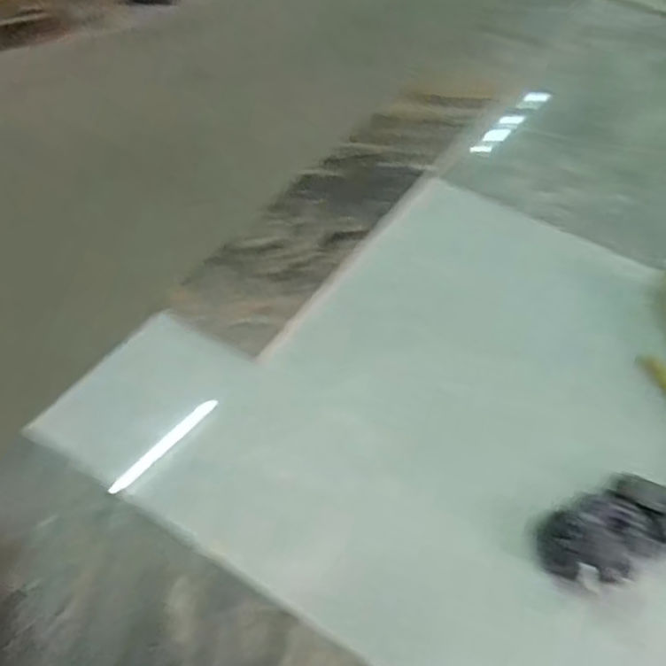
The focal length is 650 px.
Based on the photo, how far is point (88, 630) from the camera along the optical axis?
45.6cm

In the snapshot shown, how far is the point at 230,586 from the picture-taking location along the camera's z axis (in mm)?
481

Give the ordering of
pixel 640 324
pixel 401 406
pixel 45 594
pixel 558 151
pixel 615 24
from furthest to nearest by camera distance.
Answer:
1. pixel 615 24
2. pixel 558 151
3. pixel 640 324
4. pixel 401 406
5. pixel 45 594

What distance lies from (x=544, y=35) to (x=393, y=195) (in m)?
0.528

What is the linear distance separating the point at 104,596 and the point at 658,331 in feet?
1.932

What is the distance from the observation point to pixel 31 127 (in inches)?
79.06

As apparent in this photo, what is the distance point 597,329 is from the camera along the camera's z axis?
27.19 inches

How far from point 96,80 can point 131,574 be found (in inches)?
73.53

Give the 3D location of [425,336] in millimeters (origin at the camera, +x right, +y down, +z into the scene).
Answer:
(97, 3, 677)

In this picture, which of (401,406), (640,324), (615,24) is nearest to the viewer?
(401,406)

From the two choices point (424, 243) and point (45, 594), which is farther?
point (424, 243)

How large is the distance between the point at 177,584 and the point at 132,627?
0.041m

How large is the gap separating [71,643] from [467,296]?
0.495 metres

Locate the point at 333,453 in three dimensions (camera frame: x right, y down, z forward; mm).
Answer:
(0, 110, 586)

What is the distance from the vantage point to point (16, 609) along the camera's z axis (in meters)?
0.461

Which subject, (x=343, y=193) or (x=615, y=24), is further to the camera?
(x=615, y=24)

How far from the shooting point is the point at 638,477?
55.2 centimetres

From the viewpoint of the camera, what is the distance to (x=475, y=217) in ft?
2.639

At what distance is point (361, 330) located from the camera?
66.8 centimetres

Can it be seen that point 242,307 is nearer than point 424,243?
Yes

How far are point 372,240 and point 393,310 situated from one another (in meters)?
0.104

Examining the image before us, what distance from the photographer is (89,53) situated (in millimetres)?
1953

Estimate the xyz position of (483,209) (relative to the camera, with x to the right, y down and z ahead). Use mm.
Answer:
(190, -156, 819)
